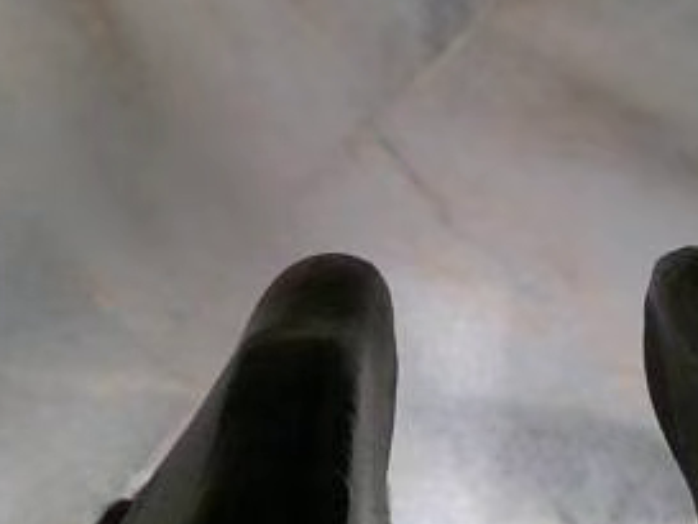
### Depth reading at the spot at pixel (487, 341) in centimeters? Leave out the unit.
66.3

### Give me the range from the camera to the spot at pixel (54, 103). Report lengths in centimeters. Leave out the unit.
65.4

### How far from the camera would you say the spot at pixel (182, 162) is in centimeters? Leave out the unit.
65.6

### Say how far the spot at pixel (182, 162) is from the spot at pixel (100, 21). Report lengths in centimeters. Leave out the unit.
10.3

